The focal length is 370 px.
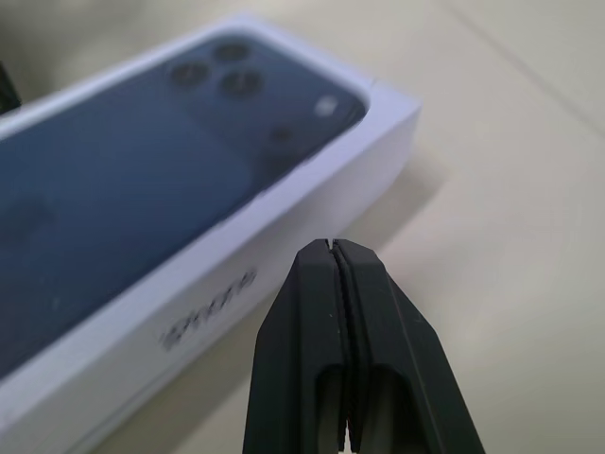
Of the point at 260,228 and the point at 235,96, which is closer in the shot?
the point at 260,228

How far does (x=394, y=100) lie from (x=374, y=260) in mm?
66

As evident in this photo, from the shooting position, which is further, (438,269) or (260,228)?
(438,269)

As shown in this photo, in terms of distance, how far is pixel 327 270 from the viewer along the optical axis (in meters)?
0.08

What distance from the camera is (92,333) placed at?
85 millimetres

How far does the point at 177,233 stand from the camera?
9.5 centimetres

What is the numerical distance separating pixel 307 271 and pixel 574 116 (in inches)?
7.26

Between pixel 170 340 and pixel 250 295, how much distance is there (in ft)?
0.08

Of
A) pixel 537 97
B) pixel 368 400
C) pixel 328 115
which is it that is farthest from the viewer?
pixel 537 97

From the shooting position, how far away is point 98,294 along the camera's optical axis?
3.45 inches

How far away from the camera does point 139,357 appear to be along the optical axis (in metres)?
0.09

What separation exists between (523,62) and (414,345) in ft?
0.66

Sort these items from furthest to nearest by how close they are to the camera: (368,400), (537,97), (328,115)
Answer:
(537,97), (328,115), (368,400)

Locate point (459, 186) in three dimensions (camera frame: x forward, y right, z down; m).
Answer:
(0.157, 0.068, -0.017)

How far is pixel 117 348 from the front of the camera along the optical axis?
0.279ft

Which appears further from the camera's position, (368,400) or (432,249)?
(432,249)

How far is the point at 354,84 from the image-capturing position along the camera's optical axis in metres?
0.13

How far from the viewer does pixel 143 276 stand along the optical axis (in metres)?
0.09

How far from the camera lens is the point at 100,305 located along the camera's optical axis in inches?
3.41

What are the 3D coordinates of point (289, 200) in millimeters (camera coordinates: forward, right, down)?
(100, -2, -7)

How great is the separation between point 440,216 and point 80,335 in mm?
128

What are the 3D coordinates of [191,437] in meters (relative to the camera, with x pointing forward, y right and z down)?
(0.105, -0.030, 0.060)

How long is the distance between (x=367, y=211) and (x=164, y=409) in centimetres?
9.6
